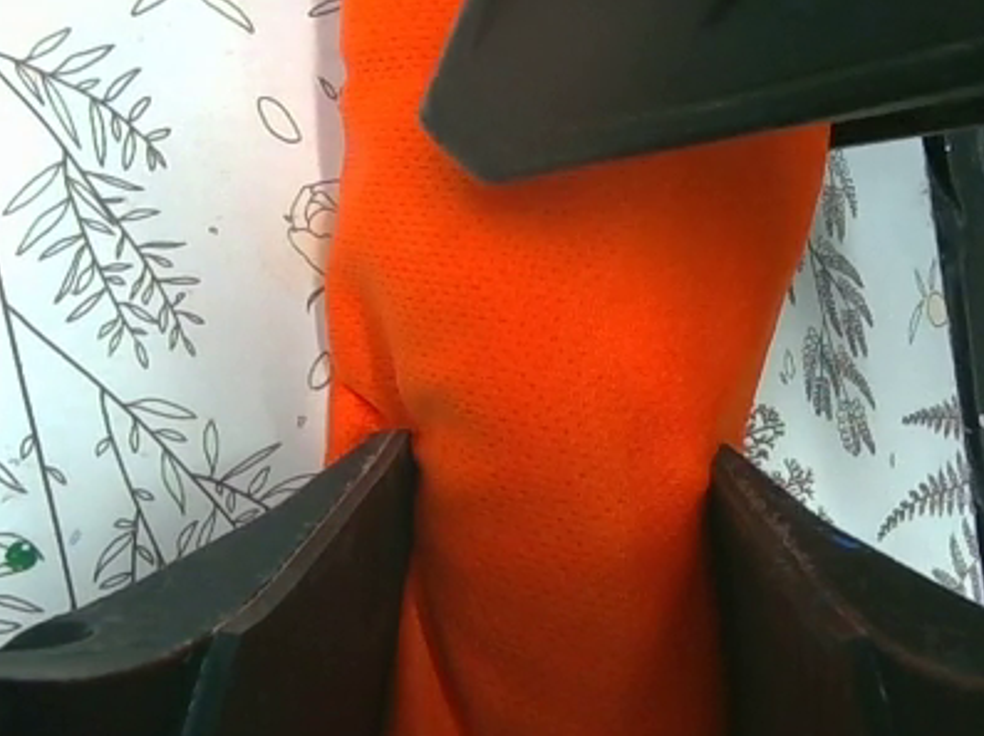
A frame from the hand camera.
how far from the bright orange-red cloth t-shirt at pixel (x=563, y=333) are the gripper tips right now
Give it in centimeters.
Around 3.7 centimeters
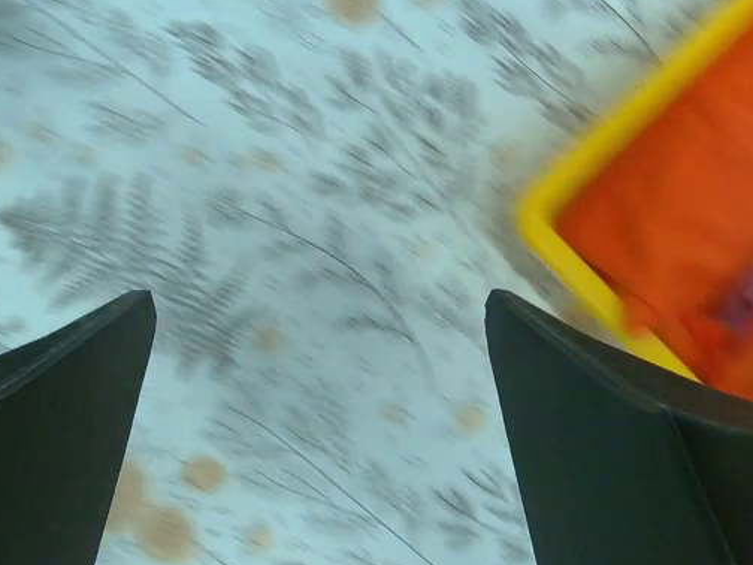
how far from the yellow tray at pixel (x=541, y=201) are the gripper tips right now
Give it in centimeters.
Around 14.9 centimeters
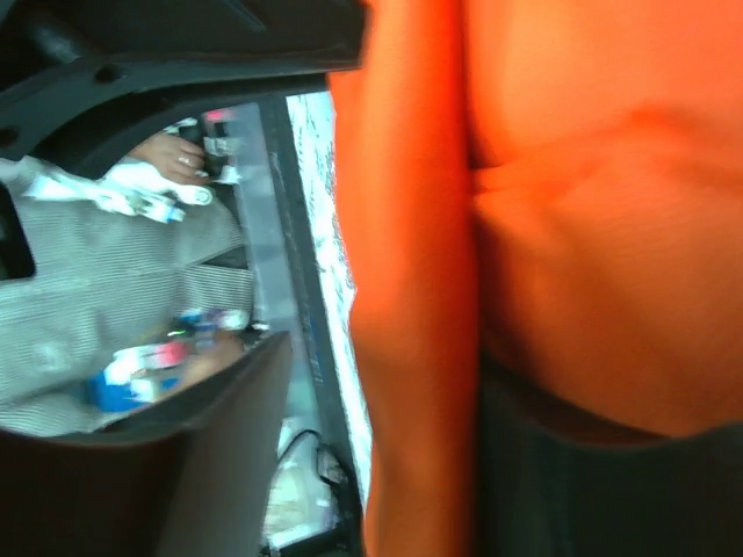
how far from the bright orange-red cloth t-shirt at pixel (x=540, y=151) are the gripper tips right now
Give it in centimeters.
Around 8.1 centimeters
